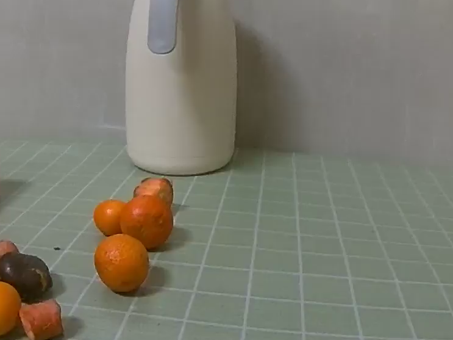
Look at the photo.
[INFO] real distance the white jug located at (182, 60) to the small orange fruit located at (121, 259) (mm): 249
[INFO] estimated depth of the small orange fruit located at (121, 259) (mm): 289
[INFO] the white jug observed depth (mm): 442
